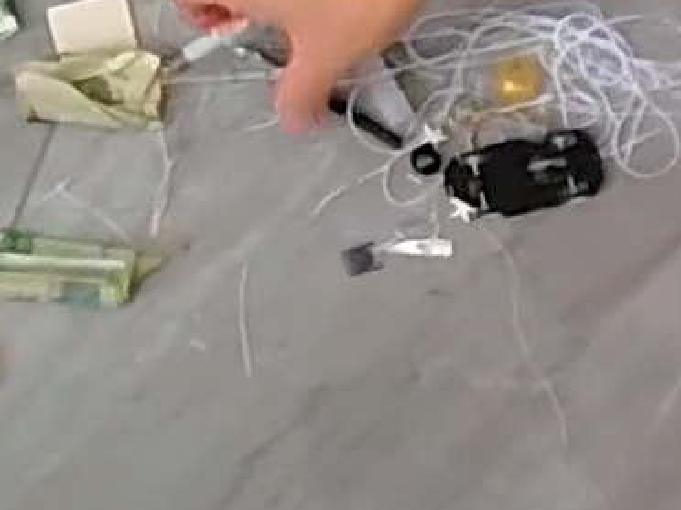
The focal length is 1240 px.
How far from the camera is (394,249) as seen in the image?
52.7 cm

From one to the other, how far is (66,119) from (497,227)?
0.623 feet

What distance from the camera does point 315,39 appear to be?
1.487 ft

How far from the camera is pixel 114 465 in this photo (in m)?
0.52

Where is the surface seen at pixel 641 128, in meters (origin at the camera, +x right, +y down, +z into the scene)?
(0.131, -0.055, 0.531)

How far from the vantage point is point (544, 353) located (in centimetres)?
51.8

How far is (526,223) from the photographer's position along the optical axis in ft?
1.72

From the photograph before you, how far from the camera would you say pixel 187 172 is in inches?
20.96

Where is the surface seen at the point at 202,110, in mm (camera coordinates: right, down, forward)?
(-60, -63, 536)

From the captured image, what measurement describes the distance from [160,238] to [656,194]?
0.21 meters

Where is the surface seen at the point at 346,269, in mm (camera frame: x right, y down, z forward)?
(3, 6, 526)

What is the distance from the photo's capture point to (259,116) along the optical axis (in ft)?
1.76

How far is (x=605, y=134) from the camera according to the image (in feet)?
1.74

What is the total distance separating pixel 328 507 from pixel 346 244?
0.11m

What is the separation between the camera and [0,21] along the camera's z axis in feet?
1.79

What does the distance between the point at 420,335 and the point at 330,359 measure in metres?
0.04

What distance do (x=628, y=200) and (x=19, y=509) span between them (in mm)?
284

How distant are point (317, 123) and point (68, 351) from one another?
142 millimetres
